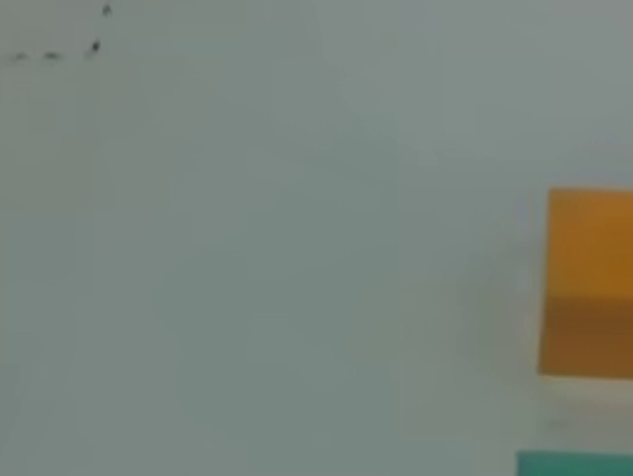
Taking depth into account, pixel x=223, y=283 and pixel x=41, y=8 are 16.3 cm apart.
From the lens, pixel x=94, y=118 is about 52.4 cm away.
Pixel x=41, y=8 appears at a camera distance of 56.9 cm.
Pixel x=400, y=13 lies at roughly 55.5 cm from the camera.
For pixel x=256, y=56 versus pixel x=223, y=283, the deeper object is pixel x=256, y=56.
